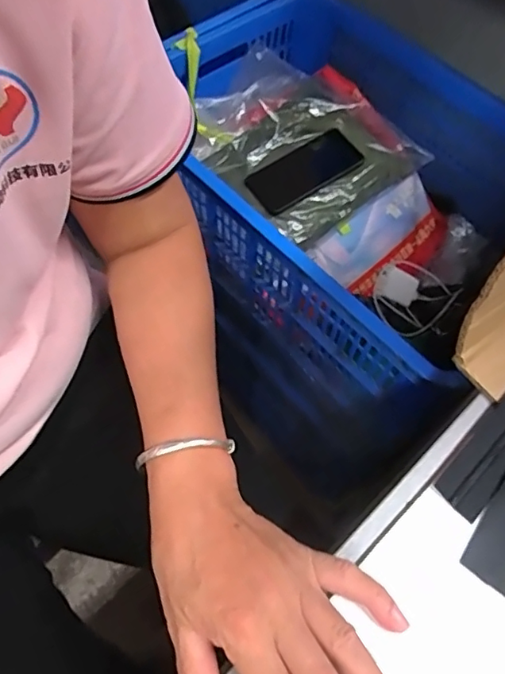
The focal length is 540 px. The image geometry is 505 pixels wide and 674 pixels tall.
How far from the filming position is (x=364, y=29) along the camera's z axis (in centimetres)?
83.0

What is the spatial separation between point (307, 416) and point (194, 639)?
0.554 meters

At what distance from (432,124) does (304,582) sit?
75.5cm

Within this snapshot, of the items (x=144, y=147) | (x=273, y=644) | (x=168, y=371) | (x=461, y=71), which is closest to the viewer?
(x=273, y=644)

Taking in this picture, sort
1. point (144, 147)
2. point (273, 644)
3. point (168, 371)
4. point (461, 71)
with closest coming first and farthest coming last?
point (273, 644) < point (144, 147) < point (168, 371) < point (461, 71)

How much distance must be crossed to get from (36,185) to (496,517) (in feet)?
1.048

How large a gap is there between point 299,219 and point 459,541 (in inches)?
21.42

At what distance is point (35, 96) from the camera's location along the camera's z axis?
242mm

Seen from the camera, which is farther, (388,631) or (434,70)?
(434,70)

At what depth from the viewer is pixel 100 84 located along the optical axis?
0.885ft

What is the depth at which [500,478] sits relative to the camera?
13.15 inches

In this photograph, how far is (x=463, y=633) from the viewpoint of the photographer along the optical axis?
0.292 meters

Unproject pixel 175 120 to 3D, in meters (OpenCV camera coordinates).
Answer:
(-0.048, -0.135, 0.336)

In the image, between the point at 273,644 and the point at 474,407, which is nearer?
the point at 273,644

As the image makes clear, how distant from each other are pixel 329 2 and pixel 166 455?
2.626 ft

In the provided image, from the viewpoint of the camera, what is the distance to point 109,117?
0.941 feet

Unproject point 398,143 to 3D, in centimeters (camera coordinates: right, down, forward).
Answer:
(22.0, -29.1, 80.8)

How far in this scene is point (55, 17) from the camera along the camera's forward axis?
0.726 ft

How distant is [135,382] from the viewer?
1.225 feet

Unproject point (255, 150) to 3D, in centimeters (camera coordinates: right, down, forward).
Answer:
(0.4, -27.7, 80.0)

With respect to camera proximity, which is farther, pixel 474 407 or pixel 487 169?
pixel 487 169

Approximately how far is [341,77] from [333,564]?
797mm

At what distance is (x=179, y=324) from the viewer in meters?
0.381
